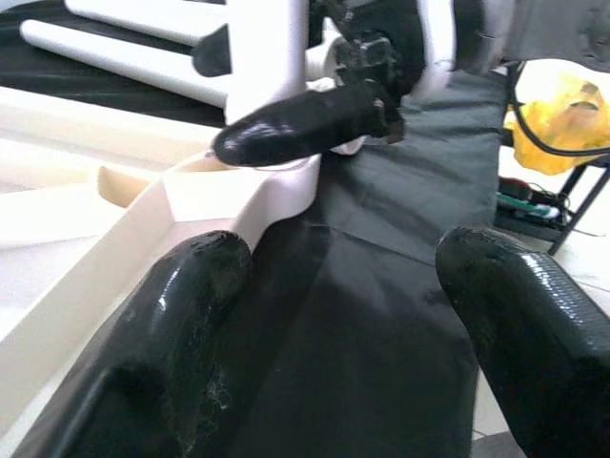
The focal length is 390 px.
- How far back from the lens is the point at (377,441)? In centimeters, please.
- 14.5 centimetres.
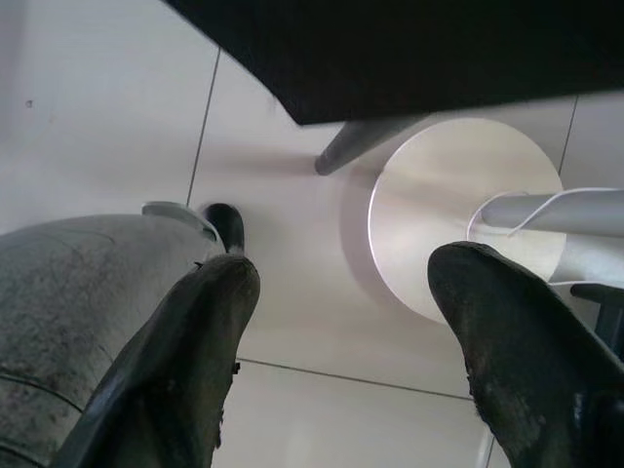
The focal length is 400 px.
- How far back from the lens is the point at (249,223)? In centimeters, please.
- 63.8 centimetres.
